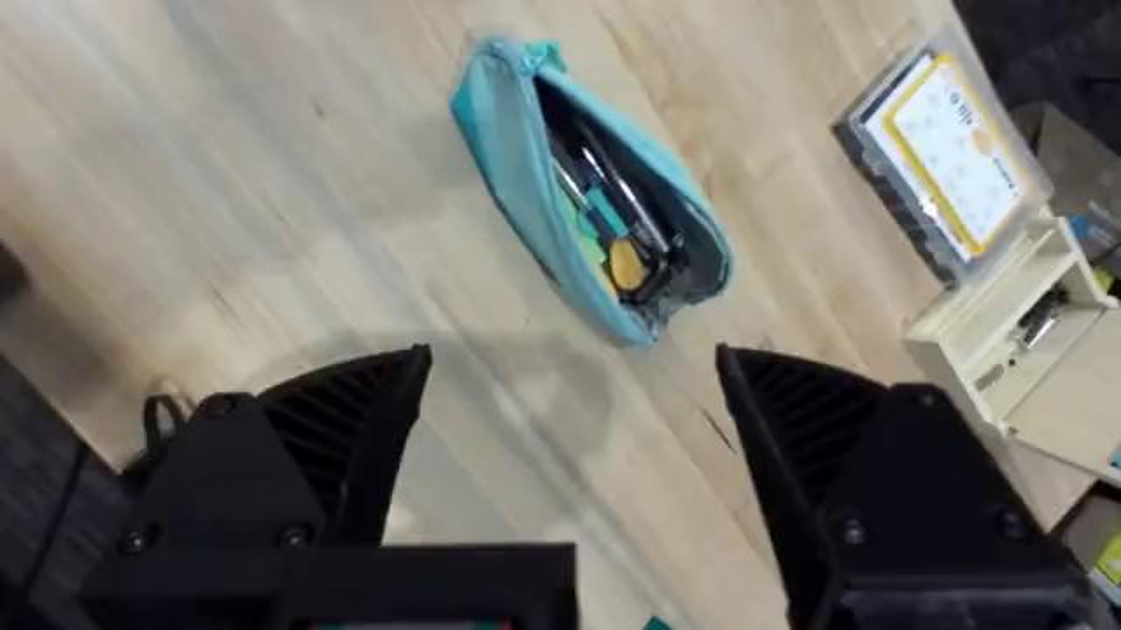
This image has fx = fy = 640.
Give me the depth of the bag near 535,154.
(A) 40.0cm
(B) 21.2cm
A
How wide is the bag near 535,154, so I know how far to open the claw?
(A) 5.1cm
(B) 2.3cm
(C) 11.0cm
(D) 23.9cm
C
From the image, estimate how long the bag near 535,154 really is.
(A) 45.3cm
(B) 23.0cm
B
